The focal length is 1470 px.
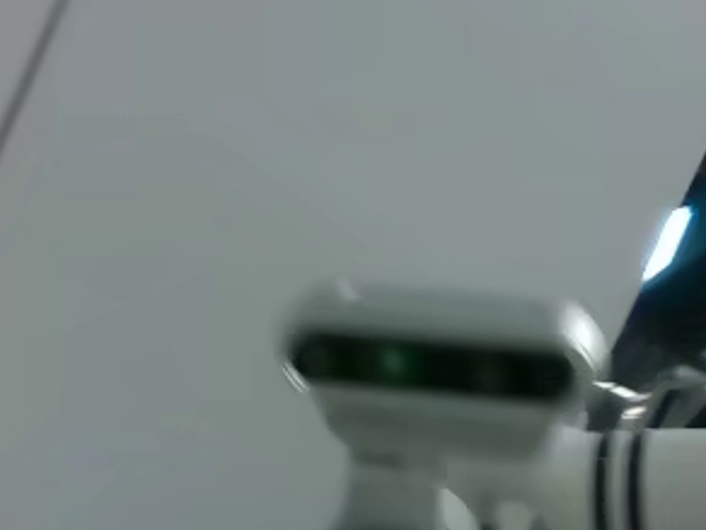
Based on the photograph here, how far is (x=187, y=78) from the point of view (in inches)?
34.19

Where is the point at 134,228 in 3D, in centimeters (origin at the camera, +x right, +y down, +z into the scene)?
(-12.8, -2.2, 86.0)

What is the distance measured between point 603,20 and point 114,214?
11.81 inches

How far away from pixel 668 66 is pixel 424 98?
137 millimetres

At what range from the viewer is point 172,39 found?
87.1cm

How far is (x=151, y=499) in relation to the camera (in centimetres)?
84.4

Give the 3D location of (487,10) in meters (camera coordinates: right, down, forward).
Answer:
(0.075, -0.145, 0.874)

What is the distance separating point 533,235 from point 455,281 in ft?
0.166

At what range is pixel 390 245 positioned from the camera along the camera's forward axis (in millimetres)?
860

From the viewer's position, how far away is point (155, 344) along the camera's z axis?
2.798ft

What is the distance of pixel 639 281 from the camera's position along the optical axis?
0.857 meters

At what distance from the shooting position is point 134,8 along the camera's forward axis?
2.862 ft

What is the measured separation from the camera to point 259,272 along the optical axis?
0.858m

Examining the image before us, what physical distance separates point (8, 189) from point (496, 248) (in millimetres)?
287

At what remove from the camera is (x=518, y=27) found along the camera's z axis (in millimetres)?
874

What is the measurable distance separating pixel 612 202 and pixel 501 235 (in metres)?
0.065

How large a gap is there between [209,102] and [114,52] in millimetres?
64

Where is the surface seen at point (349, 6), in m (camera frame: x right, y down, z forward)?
(-0.003, -0.149, 0.873)
